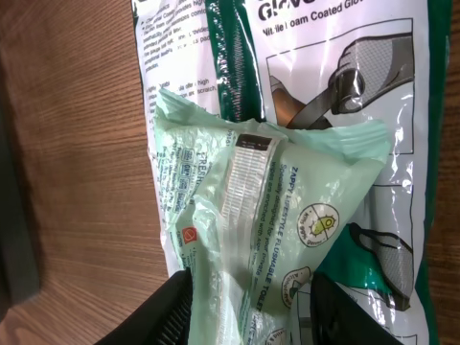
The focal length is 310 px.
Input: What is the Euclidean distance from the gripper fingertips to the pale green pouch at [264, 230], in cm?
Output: Roughly 2.0cm.
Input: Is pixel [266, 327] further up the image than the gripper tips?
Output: No.
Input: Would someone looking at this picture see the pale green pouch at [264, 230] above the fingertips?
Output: Yes.
